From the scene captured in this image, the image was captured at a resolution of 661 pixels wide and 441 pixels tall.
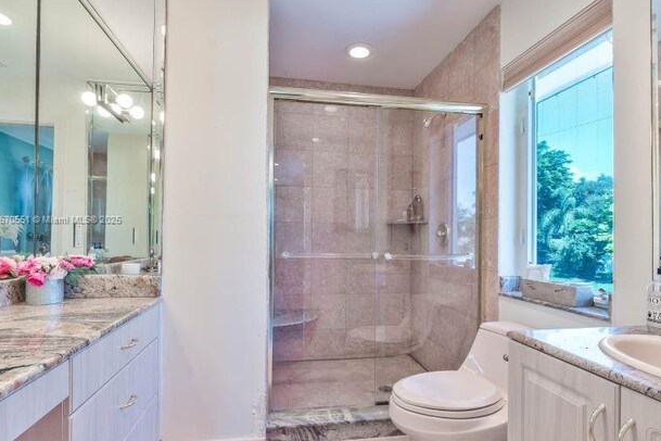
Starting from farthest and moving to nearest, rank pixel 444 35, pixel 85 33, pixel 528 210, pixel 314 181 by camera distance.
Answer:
pixel 314 181, pixel 444 35, pixel 528 210, pixel 85 33

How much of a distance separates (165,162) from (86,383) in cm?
103

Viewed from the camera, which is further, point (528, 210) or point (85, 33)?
point (528, 210)

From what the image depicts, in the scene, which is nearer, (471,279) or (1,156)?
(1,156)

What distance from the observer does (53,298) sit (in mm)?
1428

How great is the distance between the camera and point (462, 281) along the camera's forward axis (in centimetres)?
239

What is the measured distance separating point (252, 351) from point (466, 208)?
64.5 inches

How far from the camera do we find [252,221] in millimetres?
1773

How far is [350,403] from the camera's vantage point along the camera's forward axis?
2218 millimetres

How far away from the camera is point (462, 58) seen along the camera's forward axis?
245cm

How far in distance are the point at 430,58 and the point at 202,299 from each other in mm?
2357

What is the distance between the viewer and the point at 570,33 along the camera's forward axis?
1597 mm

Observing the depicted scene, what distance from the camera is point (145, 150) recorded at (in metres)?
1.76

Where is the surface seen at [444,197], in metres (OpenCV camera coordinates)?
(0.86, -0.18, 2.69)

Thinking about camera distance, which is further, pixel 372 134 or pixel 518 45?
pixel 372 134

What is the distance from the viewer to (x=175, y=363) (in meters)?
1.69

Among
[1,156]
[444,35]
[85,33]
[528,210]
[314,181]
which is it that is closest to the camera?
[1,156]

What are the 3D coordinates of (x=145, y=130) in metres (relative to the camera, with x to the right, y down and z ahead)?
(-0.92, -0.45, 1.77)

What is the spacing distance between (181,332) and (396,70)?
8.25ft

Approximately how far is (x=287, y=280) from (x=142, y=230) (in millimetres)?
1352

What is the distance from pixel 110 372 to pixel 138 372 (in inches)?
10.8

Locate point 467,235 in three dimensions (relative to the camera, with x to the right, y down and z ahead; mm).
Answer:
(921, 99, 2410)

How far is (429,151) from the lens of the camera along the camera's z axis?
279 centimetres
